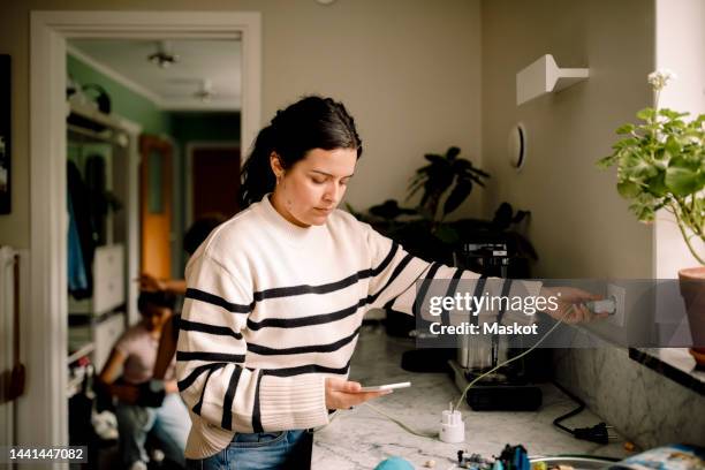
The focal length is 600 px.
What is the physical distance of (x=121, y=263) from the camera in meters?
5.04

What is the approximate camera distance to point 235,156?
766 centimetres

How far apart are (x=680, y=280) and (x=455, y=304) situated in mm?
592

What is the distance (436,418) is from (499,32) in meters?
1.47

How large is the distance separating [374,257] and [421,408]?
0.38m

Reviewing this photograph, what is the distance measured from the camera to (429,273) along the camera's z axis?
1471mm

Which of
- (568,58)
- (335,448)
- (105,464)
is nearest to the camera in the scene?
(335,448)

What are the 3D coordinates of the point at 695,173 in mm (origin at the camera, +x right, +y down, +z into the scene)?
(485, -87, 851)

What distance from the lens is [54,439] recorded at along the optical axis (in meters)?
2.52

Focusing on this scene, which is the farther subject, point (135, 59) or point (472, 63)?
point (135, 59)

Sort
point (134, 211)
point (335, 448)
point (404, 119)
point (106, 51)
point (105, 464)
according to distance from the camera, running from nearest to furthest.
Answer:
point (335, 448), point (404, 119), point (105, 464), point (106, 51), point (134, 211)

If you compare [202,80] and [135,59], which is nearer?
[135,59]

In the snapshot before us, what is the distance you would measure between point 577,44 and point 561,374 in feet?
2.76

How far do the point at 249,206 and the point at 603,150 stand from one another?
808 mm

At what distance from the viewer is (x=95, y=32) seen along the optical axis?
7.97ft

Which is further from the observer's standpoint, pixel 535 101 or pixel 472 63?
pixel 472 63

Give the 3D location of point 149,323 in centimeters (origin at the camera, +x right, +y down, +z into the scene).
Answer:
(-102, 44, 303)

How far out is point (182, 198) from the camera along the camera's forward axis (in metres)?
7.52

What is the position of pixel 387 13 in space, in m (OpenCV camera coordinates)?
(0.14, -0.90, 2.45)

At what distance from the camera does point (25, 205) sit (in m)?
2.46

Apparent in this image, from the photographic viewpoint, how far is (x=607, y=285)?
52.2 inches

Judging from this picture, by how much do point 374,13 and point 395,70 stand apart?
0.25 m

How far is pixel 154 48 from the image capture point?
4414 mm
